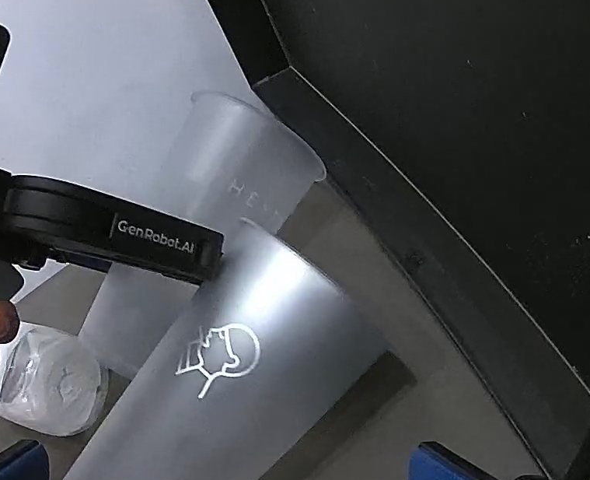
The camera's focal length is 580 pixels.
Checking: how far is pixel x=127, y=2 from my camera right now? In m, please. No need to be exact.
0.37 meters
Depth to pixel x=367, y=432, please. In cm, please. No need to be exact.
25 centimeters
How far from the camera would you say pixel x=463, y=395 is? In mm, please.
252 millimeters
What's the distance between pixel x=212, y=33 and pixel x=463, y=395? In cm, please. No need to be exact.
31 centimeters
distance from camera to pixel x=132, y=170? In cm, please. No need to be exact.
46 centimeters
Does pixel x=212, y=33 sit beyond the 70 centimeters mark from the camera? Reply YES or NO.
NO
